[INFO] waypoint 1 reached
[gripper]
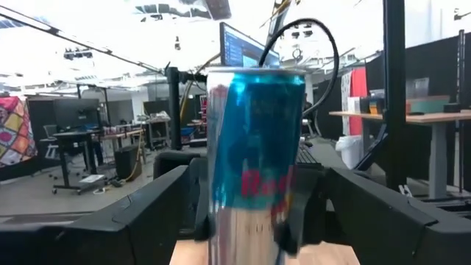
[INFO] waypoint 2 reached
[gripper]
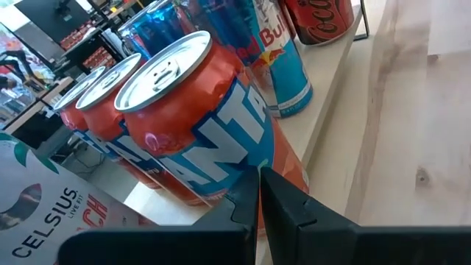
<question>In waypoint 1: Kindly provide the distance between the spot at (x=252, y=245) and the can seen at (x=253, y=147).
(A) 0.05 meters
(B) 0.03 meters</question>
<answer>A</answer>
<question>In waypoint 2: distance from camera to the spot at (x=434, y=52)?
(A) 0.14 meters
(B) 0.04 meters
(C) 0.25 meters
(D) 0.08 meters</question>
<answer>C</answer>
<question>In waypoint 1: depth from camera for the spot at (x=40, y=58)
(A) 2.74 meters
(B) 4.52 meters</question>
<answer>B</answer>
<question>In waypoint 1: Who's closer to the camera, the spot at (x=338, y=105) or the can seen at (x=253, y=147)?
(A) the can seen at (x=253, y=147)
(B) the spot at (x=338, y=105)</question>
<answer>A</answer>
